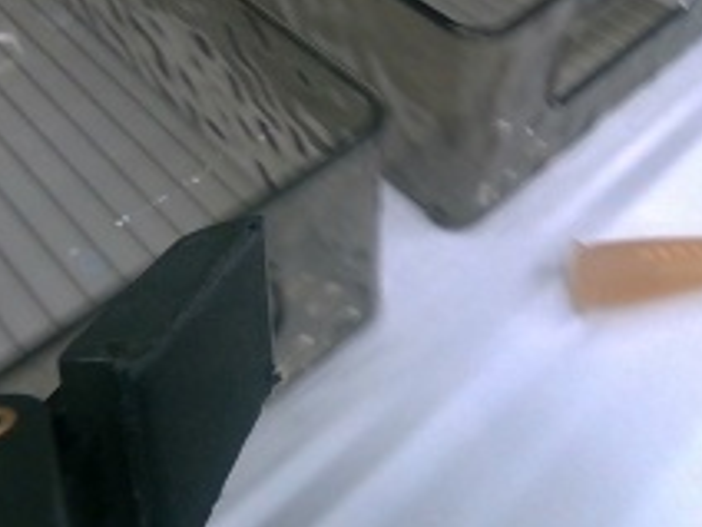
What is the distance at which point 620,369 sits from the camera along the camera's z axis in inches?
7.58

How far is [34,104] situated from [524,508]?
0.20 meters

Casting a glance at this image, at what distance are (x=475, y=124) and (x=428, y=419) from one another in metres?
0.08

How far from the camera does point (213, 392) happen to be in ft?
0.28

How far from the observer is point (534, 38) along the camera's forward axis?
166mm

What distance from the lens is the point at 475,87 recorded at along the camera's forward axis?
0.559 feet

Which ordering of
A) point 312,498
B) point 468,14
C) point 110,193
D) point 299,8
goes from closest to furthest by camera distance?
1. point 312,498
2. point 299,8
3. point 110,193
4. point 468,14

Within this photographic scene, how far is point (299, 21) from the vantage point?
0.692ft

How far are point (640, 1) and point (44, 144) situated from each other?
0.20 meters

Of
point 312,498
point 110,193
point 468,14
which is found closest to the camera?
point 312,498

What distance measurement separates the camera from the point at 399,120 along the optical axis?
0.668 feet

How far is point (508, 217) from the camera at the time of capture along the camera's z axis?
222 mm

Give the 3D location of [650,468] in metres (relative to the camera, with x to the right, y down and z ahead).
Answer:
(0.077, 0.053, 0.178)

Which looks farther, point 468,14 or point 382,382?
point 468,14

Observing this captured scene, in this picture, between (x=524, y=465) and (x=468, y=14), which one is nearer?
(x=524, y=465)

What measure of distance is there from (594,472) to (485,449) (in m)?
0.03

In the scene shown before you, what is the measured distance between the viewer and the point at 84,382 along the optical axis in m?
0.07

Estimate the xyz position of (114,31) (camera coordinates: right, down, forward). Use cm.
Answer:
(-8.2, -8.2, 26.0)

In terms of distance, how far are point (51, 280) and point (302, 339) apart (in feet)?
0.27

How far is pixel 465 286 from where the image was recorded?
210mm

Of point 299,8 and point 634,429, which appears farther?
point 299,8

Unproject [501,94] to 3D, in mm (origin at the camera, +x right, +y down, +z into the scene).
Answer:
(38, -42, 176)

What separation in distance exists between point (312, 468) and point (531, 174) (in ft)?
0.37
